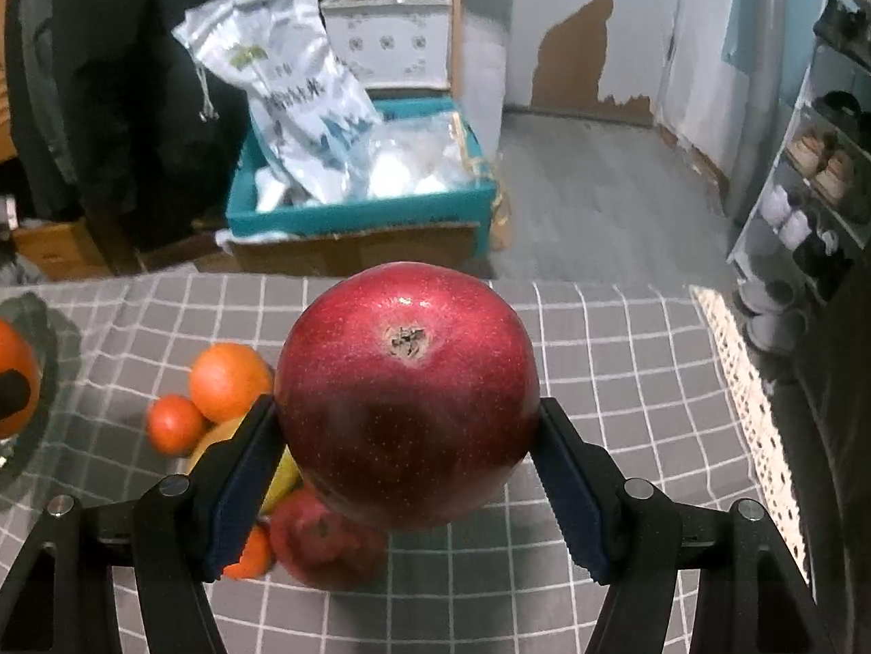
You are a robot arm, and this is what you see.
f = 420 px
If a tool sweeps the orange @ (x=228, y=377) leftward in the camera image, does the orange @ (x=228, y=377) get closer to the dark red apple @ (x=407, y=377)?

no

Which way would a fan aimed from the orange @ (x=228, y=377) at the dark red apple push the air, right or left as seen by the camera?

right

Which would a tape measure from the camera show a smaller reading for, the dark red apple or the orange @ (x=228, y=377)?

the dark red apple

